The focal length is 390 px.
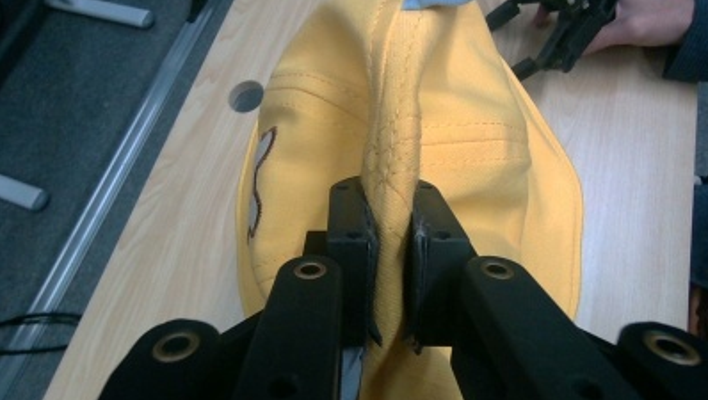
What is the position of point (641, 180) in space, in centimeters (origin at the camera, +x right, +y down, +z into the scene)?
(29.8, -2.0, 40.5)

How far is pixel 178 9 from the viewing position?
1422mm

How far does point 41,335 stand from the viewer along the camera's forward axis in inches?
42.59

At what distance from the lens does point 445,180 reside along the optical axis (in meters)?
0.130

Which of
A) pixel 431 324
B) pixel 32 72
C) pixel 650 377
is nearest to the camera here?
pixel 650 377

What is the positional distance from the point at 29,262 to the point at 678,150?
1564 millimetres

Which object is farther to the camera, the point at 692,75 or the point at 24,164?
the point at 24,164

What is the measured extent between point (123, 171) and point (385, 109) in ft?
4.485

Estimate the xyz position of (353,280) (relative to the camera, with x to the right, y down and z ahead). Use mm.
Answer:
(0, 17, 81)

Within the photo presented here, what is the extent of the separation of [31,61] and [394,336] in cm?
192.6

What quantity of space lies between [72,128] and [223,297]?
127.1 cm

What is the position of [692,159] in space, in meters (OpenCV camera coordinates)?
(0.351, -0.042, 0.405)

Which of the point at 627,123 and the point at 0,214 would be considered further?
the point at 0,214

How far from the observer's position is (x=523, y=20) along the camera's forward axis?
1.603 ft

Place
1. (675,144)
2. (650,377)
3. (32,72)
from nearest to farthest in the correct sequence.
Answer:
(650,377), (675,144), (32,72)

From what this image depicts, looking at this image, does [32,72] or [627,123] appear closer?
[627,123]

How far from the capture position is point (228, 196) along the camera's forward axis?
1.520 ft

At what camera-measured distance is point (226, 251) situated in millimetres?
441

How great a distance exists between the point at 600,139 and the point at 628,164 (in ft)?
0.125

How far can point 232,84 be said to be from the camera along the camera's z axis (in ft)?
1.697

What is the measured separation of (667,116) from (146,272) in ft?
2.002

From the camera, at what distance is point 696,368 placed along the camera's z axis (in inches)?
2.12

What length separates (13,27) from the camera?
4.878ft
